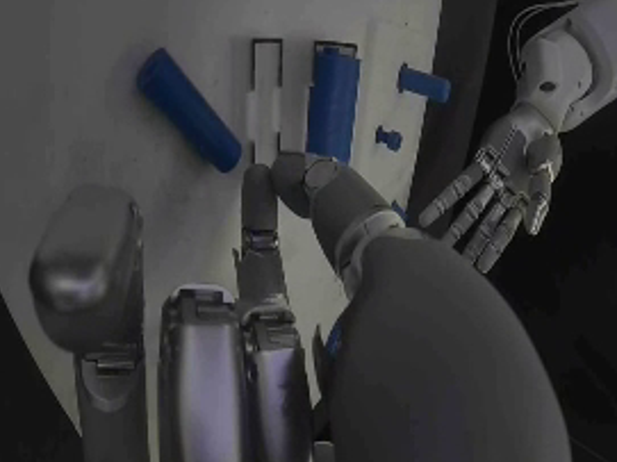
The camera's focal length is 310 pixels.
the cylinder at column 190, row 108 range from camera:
0.11 meters.
